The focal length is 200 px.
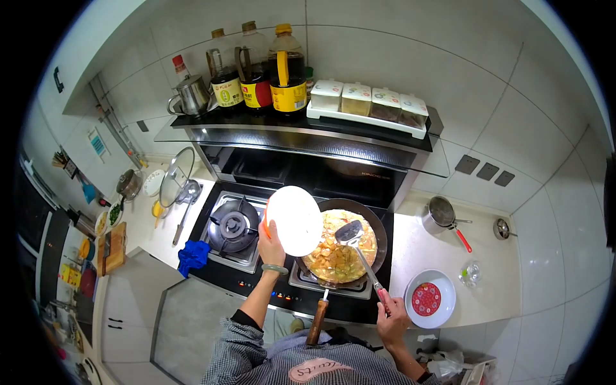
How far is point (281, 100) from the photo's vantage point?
42.9 centimetres

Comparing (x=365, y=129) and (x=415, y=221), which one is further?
(x=415, y=221)

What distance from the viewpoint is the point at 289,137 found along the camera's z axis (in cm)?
57.5

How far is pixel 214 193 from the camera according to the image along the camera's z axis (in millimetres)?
917

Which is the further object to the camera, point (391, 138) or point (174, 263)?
point (174, 263)

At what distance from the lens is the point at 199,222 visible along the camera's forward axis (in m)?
0.811

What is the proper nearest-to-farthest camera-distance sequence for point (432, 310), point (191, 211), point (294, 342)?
1. point (294, 342)
2. point (432, 310)
3. point (191, 211)

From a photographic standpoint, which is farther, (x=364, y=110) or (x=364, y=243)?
(x=364, y=243)

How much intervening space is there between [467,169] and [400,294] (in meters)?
0.561

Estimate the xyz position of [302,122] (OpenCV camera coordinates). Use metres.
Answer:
(-0.046, -0.222, 0.515)

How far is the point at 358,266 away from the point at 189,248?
70.8 centimetres

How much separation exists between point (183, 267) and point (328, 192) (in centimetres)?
75.3

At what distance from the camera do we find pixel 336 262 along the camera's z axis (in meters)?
0.643

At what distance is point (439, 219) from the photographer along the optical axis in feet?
2.495

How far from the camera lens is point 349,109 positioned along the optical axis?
17.21 inches

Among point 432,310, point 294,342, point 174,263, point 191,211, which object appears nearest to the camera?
point 294,342

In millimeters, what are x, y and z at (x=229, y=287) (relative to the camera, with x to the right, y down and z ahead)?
(-359, 337, 680)

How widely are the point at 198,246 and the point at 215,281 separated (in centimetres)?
17.0

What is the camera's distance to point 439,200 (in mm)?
732

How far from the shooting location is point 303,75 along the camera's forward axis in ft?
1.308

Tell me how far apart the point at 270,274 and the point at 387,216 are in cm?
59.1

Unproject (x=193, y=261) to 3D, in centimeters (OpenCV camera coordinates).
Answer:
(-53.3, 24.8, 68.8)

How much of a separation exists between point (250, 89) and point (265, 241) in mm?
391
